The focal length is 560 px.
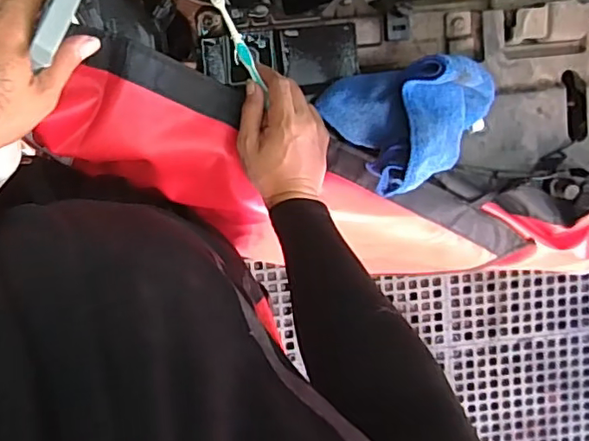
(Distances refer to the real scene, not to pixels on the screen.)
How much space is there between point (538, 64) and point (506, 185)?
15.5cm

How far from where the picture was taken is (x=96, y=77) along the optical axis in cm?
52.6

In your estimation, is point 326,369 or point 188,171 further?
point 188,171

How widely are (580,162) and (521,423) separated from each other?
1.17 meters

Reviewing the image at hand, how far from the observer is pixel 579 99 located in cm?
72.3

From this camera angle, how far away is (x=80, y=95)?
529 millimetres

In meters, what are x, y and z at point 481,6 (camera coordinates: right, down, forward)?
(0.218, -0.260, 0.699)

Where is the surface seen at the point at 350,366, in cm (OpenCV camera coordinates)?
(3.9, 11.1, 47.4)

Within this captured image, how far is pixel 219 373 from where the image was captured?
333 millimetres

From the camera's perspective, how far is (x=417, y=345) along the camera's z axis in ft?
1.49

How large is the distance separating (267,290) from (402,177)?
214mm

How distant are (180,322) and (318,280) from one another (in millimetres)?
193

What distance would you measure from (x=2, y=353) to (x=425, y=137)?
434 millimetres

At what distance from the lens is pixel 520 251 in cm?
70.9

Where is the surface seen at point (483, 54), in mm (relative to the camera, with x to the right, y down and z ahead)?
(214, -198, 689)

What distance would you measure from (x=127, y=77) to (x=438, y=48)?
0.38 m

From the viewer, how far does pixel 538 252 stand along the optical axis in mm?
713

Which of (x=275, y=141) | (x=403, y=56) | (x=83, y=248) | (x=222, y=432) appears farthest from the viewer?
(x=403, y=56)

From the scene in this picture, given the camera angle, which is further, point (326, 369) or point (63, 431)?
point (326, 369)

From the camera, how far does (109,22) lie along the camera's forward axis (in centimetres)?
51.5

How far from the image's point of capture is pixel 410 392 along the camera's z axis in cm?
44.3

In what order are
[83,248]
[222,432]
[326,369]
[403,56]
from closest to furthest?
[222,432], [83,248], [326,369], [403,56]

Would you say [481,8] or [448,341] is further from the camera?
[448,341]
